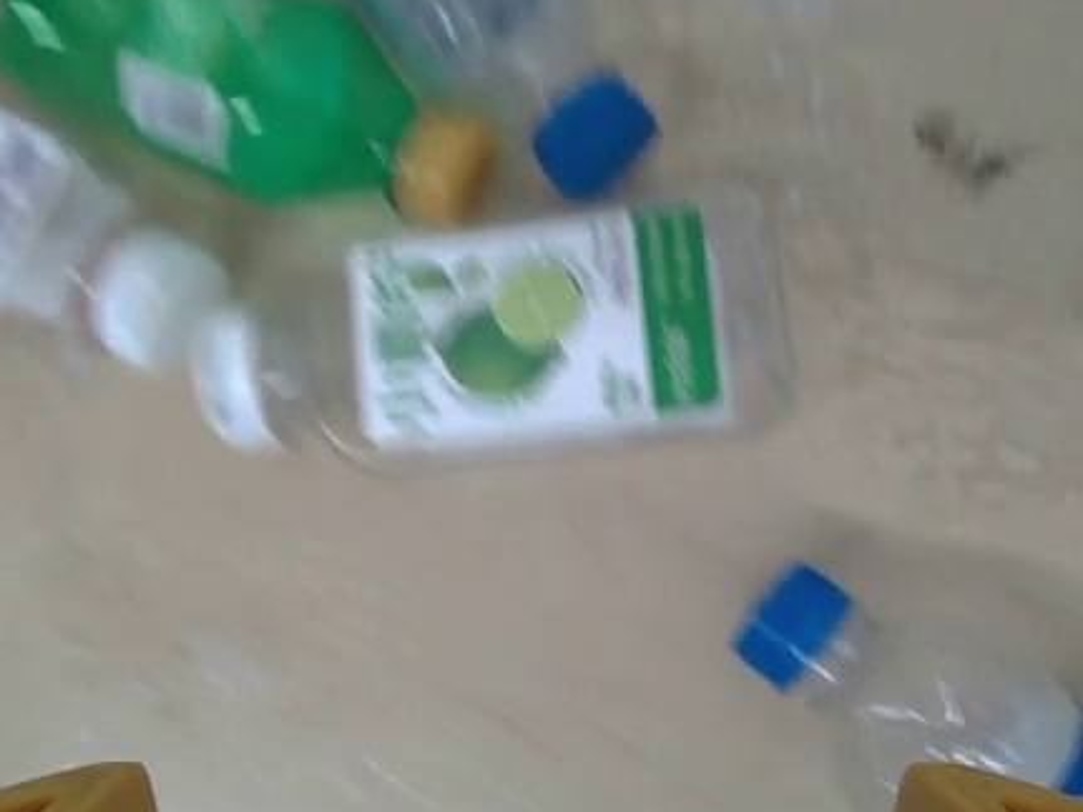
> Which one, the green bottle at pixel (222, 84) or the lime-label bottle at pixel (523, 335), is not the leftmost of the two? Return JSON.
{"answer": "the lime-label bottle"}
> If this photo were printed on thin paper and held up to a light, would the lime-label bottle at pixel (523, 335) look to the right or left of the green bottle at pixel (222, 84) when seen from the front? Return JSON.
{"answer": "right"}
